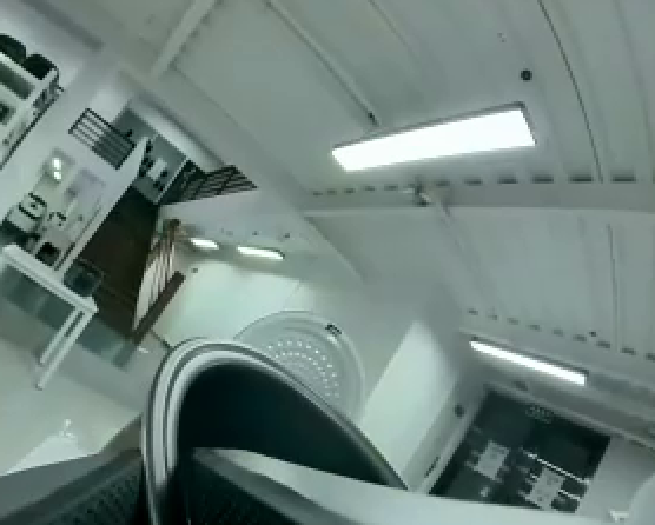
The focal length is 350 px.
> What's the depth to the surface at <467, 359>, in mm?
4578 millimeters
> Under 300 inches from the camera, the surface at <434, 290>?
yes
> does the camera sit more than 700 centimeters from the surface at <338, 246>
no
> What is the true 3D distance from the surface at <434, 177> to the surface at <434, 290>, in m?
1.532 meters
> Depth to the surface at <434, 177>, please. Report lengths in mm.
2750 millimeters
